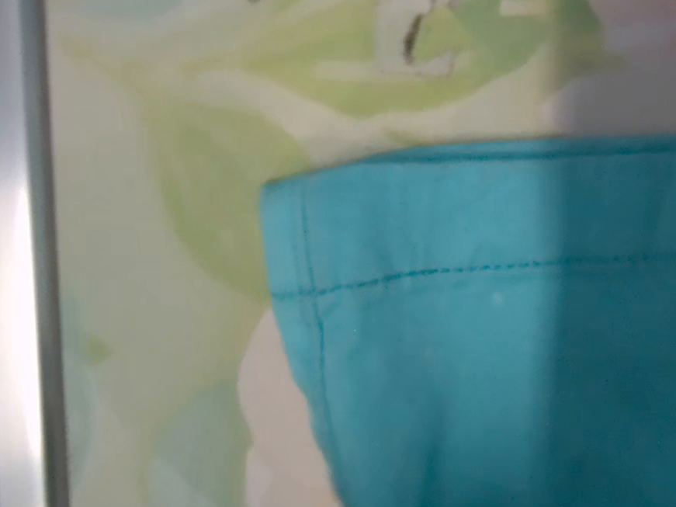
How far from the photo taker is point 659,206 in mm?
84

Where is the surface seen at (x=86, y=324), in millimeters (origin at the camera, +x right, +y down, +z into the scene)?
(-43, 12, 109)

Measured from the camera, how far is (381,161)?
0.092 metres

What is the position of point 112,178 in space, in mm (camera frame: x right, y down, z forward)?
(-37, -12, 104)

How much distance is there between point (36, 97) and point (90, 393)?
50 mm

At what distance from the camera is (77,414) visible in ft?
0.365

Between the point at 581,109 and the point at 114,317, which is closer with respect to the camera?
the point at 581,109

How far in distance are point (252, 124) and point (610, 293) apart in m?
0.070

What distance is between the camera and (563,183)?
0.282 ft

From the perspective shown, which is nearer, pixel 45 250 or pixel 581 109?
pixel 581 109

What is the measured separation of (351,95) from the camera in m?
0.094

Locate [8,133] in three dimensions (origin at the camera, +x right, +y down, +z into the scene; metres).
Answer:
(-0.054, -0.019, 0.107)

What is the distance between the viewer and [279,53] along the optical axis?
0.096 m

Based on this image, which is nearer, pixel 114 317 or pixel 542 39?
pixel 542 39

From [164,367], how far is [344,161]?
4.8cm

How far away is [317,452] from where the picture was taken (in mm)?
101

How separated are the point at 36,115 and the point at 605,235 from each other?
0.102m

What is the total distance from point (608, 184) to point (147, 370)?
8.9cm

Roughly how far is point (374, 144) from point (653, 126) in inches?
2.03

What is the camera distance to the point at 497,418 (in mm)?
90

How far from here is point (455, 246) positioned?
0.297ft
